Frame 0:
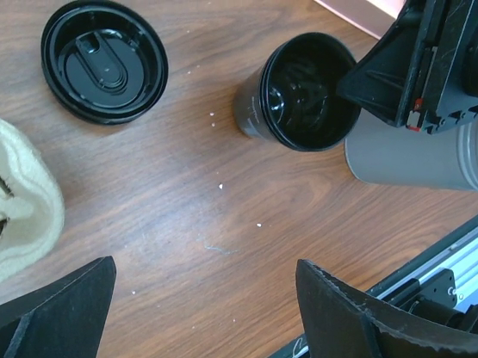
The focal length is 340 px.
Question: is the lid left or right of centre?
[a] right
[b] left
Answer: [b]

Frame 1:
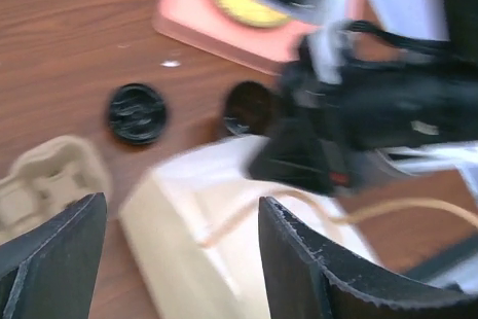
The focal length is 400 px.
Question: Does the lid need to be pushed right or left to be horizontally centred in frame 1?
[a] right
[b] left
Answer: [a]

